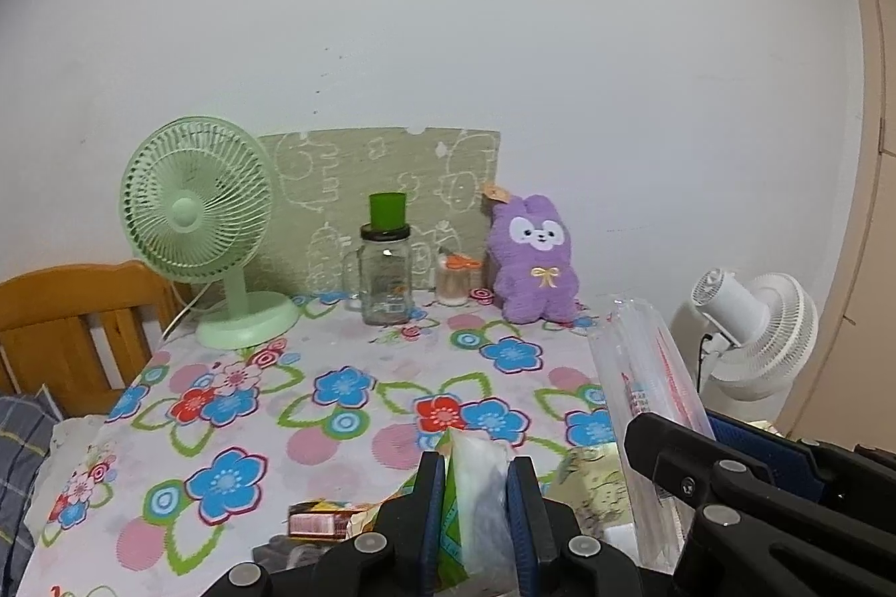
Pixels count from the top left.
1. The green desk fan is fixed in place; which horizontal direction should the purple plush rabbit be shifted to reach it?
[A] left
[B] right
A
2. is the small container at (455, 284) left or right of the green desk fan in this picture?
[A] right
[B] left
A
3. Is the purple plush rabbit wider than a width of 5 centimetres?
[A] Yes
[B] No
A
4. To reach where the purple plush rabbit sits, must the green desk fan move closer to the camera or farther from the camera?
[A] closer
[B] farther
B
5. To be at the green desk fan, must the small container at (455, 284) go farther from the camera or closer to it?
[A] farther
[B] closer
B
